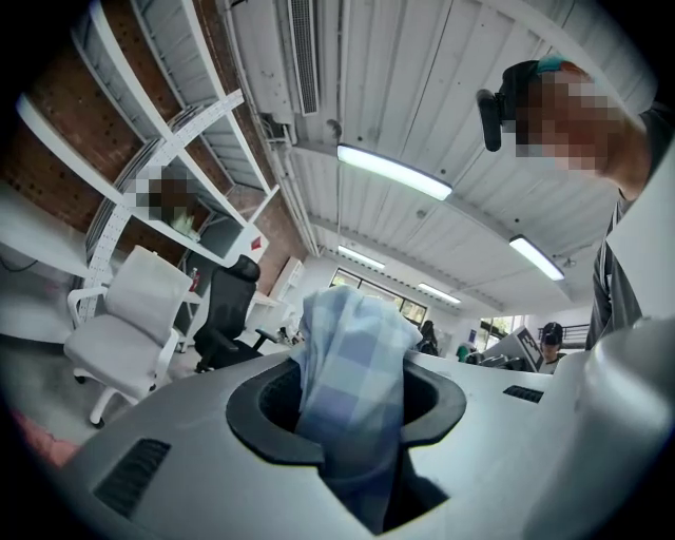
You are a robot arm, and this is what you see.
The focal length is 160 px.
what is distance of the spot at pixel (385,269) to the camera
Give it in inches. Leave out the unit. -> 200.2
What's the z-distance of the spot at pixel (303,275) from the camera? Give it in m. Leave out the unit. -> 5.502
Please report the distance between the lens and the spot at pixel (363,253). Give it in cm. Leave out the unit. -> 463.0
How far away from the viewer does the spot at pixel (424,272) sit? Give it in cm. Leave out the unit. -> 356.4
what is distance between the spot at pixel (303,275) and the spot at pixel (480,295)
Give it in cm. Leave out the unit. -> 542.9
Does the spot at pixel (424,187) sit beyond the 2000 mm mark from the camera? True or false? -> False.
